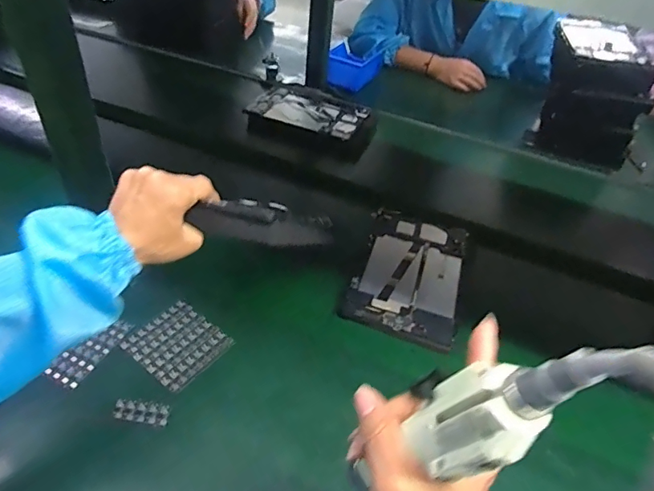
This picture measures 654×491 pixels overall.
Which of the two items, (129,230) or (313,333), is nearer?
(129,230)

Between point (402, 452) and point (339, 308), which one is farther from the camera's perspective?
point (339, 308)

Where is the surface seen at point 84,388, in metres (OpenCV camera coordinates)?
(-0.266, 0.157, 0.506)

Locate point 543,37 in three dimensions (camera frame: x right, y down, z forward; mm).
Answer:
(527, -507, 1164)

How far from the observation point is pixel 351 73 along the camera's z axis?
110.4 cm

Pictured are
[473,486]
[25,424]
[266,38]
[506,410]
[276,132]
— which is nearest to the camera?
[506,410]

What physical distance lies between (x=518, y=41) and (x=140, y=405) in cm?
117.8

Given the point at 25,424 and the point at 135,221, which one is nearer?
the point at 135,221

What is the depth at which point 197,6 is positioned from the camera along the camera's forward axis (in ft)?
3.75

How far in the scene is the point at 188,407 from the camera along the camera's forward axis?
50.0cm

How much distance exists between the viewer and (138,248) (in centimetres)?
40.7

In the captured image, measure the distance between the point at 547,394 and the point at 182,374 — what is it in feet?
1.42

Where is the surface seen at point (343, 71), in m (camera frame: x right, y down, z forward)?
(0.037, -0.409, 1.104)

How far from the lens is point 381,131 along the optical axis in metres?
1.01

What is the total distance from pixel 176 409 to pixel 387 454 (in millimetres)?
313

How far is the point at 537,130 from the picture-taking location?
119.7 centimetres

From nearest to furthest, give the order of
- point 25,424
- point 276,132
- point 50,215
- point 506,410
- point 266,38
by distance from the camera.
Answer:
point 506,410
point 50,215
point 25,424
point 276,132
point 266,38

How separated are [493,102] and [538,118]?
0.392ft

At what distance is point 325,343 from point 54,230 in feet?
1.11

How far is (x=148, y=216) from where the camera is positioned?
401 mm

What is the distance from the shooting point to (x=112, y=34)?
1259mm

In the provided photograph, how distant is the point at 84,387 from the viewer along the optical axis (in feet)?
1.66

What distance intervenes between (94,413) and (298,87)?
834mm
